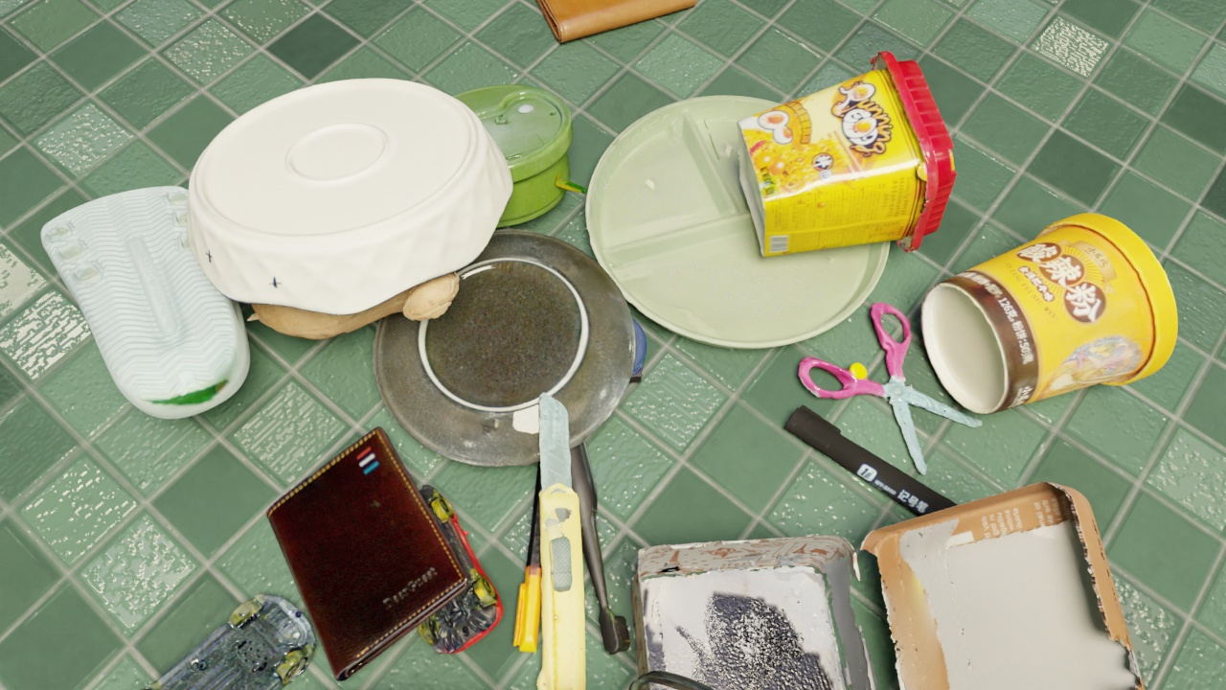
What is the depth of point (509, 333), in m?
0.579
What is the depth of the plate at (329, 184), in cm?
55.0
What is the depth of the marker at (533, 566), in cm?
55.8
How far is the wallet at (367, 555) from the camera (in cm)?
53.8
